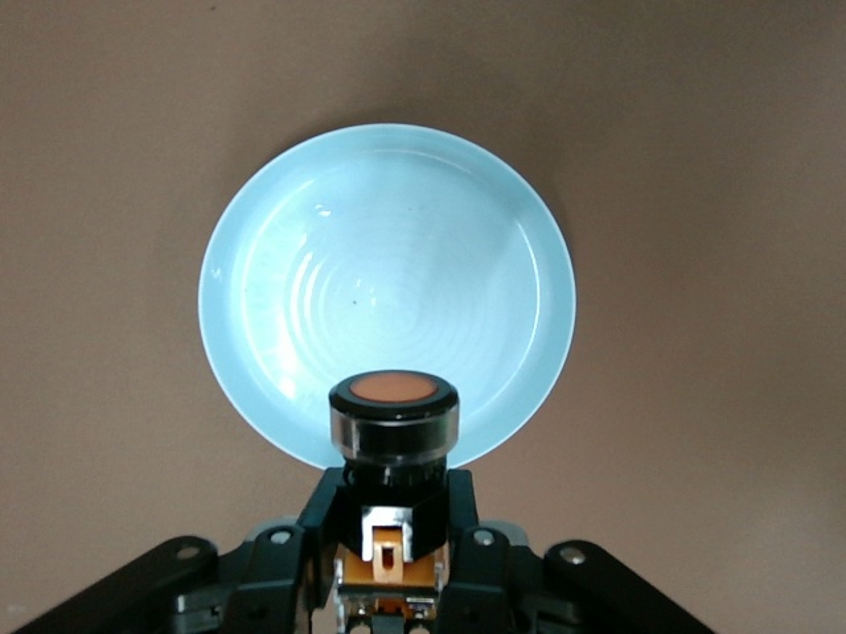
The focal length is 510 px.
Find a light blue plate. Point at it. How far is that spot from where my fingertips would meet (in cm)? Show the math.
Where the fingertips would meet: at (394, 516), depth ≈ 16.4 cm
Light blue plate: at (386, 247), depth ≈ 25.5 cm
Ahead = object depth − fingertip depth = 25.5 − 16.4 = 9.1 cm
Right of the fingertips ≈ -1.0 cm
Down from the fingertips ≈ -10.0 cm
Distance = √(ahead² + right² + down²) = √(9.1² + (-1.0)² + (-10.0)²) = 13.6 cm
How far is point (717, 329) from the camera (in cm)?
29.0
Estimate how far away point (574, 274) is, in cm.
27.1
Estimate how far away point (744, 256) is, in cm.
27.6
